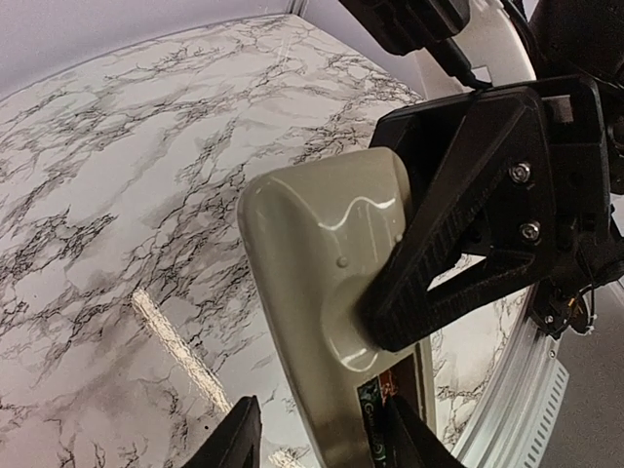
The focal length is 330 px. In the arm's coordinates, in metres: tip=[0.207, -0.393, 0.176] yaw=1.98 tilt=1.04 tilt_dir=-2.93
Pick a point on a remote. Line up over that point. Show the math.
Remote: pixel (322, 253)
Going straight down, the gripper lands at: (321, 411)
Error right in the image ≈ -0.013 m
Error up in the image ≈ 0.030 m
Image right, in the arm's axes = (cos(yaw), sin(yaw)) = (cos(1.98), sin(1.98)) = (-0.398, 0.917)
Image up, in the arm's axes = (-sin(yaw), cos(yaw)) = (-0.917, -0.398)
Move = error right · image right + error up · image up = -0.013 · (-0.398, 0.917) + 0.030 · (-0.917, -0.398) = (-0.022, -0.024) m
Goal = tip + move = (0.207, -0.393) + (-0.022, -0.024) = (0.185, -0.417) m
Distance to move = √((-0.022)² + (-0.024)²) = 0.033 m
Lined up to begin with (within 0.02 m)? 0.033 ≥ 0.02, so no
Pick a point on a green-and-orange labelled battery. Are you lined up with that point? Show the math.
Green-and-orange labelled battery: pixel (374, 417)
Going straight down, the gripper lands at: (321, 411)
Error right in the image ≈ 0.014 m
Error up in the image ≈ -0.003 m
Image right, in the arm's axes = (cos(yaw), sin(yaw)) = (cos(1.98), sin(1.98)) = (-0.398, 0.917)
Image up, in the arm's axes = (-sin(yaw), cos(yaw)) = (-0.917, -0.398)
Move = error right · image right + error up · image up = 0.014 · (-0.398, 0.917) + (-0.003) · (-0.917, -0.398) = (-0.003, 0.014) m
Goal = tip + move = (0.207, -0.393) + (-0.003, 0.014) = (0.204, -0.379) m
Distance to move = √((-0.003)² + 0.014²) = 0.014 m
Lined up (within 0.02 m)? 0.014 < 0.02, so yes
